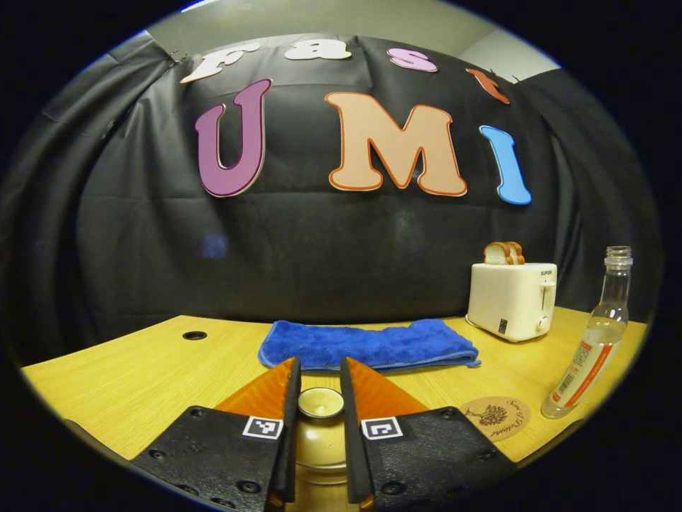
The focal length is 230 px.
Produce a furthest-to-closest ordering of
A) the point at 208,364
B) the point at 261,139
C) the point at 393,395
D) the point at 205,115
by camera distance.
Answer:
the point at 205,115, the point at 261,139, the point at 208,364, the point at 393,395

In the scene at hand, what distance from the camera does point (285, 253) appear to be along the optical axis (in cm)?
48.7

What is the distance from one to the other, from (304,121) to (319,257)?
1.192ft

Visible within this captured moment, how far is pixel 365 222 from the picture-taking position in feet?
1.561

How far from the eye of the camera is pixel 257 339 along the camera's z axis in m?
0.407

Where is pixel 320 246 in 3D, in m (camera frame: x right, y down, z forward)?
(-0.043, -0.023, 0.483)

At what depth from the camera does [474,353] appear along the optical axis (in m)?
0.265

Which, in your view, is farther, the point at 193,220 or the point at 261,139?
the point at 193,220

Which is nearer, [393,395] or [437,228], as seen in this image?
[393,395]

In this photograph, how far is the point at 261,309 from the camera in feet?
1.684

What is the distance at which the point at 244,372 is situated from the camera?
0.262 meters

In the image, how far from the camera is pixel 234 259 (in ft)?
1.618

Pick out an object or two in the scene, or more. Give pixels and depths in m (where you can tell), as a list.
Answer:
- bottle (589,348)
- round cork coaster (496,414)
- pale yellow teacup lid (320,403): 0.092 m
- wooden table (152,370): 0.202 m
- folded blue towel (369,345): 0.309 m

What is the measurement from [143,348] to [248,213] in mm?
394

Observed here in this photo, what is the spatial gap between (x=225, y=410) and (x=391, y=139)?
0.557m

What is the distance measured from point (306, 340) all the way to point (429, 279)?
32.0cm

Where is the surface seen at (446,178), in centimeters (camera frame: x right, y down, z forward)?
(25.2, -20.5, 46.8)

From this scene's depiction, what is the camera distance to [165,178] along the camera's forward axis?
44.7 centimetres
